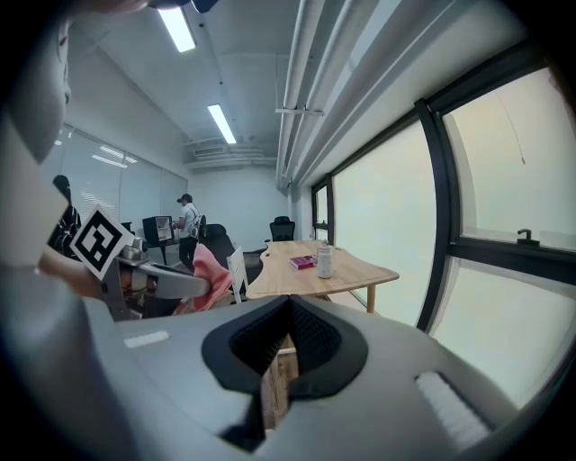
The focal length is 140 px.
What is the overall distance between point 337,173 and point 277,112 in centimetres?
128.6

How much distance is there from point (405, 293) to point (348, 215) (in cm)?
114.3

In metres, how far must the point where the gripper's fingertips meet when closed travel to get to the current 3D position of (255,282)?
0.624

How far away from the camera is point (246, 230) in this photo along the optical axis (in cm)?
385.3

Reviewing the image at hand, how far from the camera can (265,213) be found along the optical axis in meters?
3.892

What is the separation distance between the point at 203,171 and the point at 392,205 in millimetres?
4709

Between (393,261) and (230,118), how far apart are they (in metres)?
3.645

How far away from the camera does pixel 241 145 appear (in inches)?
126.59

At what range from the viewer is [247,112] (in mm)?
2212

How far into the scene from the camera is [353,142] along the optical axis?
3.721 feet

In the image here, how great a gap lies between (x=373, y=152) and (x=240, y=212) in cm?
354.4

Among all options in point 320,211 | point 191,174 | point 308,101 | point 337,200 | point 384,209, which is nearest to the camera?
point 308,101

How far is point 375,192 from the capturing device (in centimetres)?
118.9

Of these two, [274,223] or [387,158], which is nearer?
[387,158]

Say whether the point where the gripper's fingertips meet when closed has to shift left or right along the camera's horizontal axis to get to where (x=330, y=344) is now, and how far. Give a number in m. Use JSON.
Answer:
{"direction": "right", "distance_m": 0.028}

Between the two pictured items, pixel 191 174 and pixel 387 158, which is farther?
pixel 191 174

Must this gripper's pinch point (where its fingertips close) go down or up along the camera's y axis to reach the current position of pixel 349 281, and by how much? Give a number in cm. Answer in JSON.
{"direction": "down", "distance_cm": 21.0}

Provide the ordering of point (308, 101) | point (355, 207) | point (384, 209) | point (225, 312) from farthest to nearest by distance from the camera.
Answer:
1. point (355, 207)
2. point (384, 209)
3. point (308, 101)
4. point (225, 312)

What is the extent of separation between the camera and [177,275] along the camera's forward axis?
0.456 feet

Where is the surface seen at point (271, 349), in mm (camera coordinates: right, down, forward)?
(-14, 89, 78)

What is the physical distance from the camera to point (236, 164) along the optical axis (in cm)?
355.7

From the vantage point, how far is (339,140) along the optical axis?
1126mm

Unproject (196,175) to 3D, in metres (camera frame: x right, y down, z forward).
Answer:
(-2.939, -1.646, 3.606)

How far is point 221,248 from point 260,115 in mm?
2708

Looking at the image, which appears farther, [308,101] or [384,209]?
[384,209]

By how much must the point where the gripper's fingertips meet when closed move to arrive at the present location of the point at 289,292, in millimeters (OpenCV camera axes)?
(1, 226, 450)

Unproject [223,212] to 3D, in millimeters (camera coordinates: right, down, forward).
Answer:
(-1976, -463, 3763)
